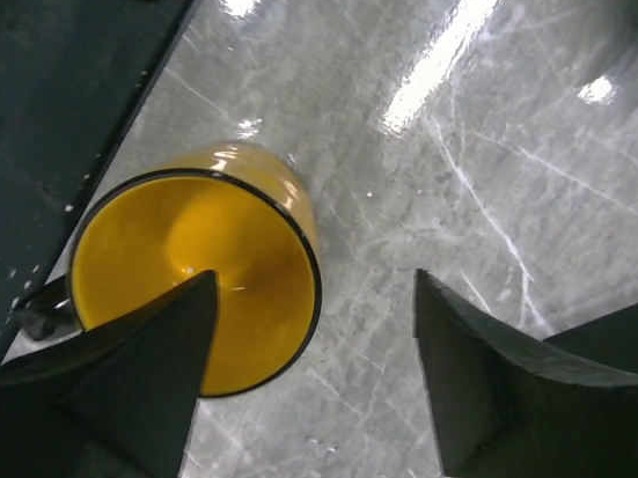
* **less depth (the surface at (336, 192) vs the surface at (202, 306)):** surface at (202, 306)
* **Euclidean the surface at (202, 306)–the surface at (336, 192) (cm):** 12.1
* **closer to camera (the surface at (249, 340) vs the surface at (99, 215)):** surface at (99, 215)
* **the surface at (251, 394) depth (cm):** 27.7
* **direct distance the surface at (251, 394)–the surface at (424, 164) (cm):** 16.8
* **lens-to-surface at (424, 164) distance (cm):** 23.1
